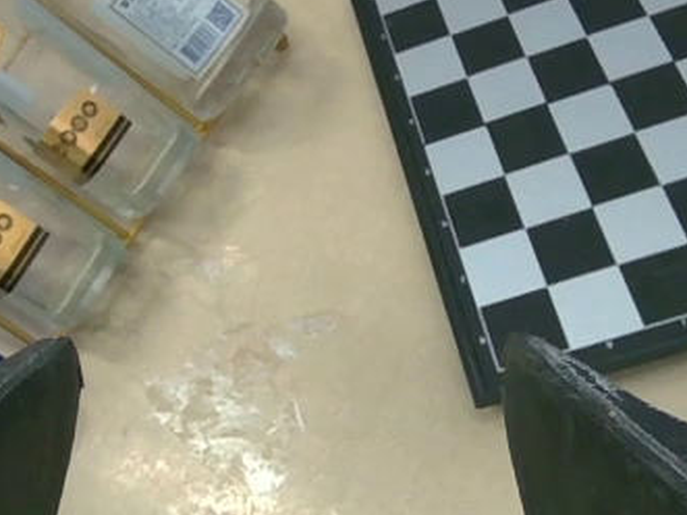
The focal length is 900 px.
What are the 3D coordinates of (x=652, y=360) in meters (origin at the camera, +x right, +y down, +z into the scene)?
(0.144, 0.048, 0.430)

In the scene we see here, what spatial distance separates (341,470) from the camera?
0.459 m

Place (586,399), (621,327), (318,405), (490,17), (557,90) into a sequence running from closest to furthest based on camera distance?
1. (586,399)
2. (621,327)
3. (318,405)
4. (557,90)
5. (490,17)

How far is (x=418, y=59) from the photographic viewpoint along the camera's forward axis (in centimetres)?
54.7

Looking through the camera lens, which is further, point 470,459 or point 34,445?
point 470,459

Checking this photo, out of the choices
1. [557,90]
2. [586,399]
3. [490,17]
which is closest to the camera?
[586,399]

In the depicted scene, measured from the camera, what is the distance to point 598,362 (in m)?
0.432

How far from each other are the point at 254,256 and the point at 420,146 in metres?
0.116

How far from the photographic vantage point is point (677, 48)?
504 millimetres

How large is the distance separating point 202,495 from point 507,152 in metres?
0.246

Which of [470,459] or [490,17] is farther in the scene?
[490,17]

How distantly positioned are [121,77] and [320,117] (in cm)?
12.9

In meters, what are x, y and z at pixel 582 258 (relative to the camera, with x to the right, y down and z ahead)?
(0.119, 0.000, 0.459)

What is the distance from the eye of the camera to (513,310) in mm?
456

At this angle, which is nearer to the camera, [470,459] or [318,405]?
[470,459]

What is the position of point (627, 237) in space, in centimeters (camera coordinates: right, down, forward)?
(14.1, -1.0, 45.8)

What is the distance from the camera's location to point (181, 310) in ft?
1.738

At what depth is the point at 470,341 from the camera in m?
0.454

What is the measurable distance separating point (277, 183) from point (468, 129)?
0.401 feet

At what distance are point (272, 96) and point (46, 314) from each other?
0.671ft

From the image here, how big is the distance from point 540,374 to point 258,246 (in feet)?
1.371

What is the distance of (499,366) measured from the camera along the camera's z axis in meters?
0.443

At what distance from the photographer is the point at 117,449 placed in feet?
1.630
